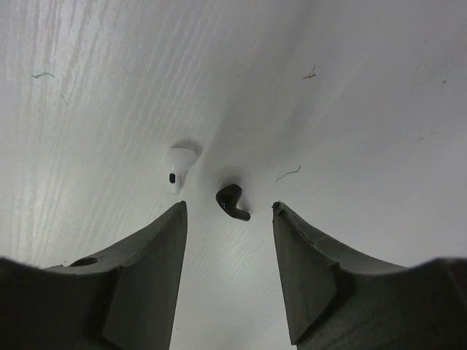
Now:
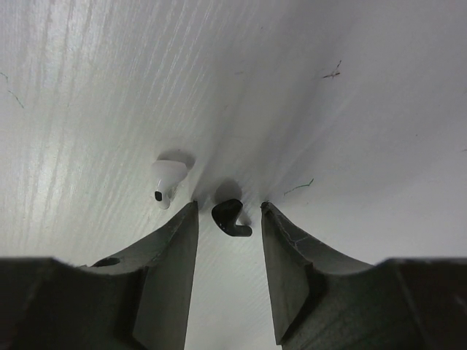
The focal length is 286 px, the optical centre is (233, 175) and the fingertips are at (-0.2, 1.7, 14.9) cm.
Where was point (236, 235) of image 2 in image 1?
[236, 217]
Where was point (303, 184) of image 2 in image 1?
[292, 170]
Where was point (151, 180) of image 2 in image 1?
[165, 167]
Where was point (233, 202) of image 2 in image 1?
[233, 187]
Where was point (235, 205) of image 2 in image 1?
[235, 190]
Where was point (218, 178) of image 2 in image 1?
[221, 165]
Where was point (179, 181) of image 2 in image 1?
[189, 168]
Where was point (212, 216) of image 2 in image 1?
[216, 200]
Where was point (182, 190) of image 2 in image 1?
[190, 177]
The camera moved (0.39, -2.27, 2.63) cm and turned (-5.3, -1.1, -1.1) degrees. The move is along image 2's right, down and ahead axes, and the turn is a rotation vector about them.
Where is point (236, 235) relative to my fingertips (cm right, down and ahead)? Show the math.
Match in image 1: (236, 217)
Lens distortion: small
Without the rotation = (236, 217) rotated by (5.3, 1.1, 1.1) degrees = (241, 190)
Disparity in y = 190 - 235 = -45 px
Pixels from centre = 190 - 175 = 15 px
Depth = (focal length * move down - pixels from centre * move ahead) / disparity = (286 * (-2.27) - 15 * 2.63) / (-45) = (-649.22 - 39.45) / (-45) = -688.67 / (-45) = 15.3 cm
Right of the camera = (x - centre x) * depth / focal length = (236 - 233) * 15.3 / 286 = 0.2 cm
Down from the camera = (y - centre y) * depth / focal length = (235 - 175) * 15.3 / 286 = 3.2 cm
From the fingertips = (right, down, depth) - fingertips = (0.2, 3.2, 15.3) - (-0.2, 1.7, 14.9) = (0.4, 1.5, 0.4) cm
Between the fingers? maybe
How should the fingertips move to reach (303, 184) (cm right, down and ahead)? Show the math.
Match in image 1: (292, 170)
Lens distortion: small
Without the rotation = (292, 170) rotated by (5.3, 1.1, 1.1) degrees = (298, 145)
Disparity in y = 145 - 184 = -39 px
Pixels from centre = 145 - 175 = -30 px
Depth = (focal length * move down - pixels from centre * move ahead) / disparity = (286 * (-2.27) - (-30) * 2.63) / (-39) = (-649.22 - (-78.9)) / (-39) = -570.32 / (-39) = 14.6 cm
Right of the camera = (x - centre x) * depth / focal length = (303 - 233) * 14.6 / 286 = 3.6 cm
Down from the camera = (y - centre y) * depth / focal length = (184 - 175) * 14.6 / 286 = 0.5 cm
From the fingertips = (right, down, depth) - fingertips = (3.6, 0.5, 14.6) - (-0.2, 1.7, 14.9) = (3.8, -1.2, -0.3) cm
Between the fingers? maybe
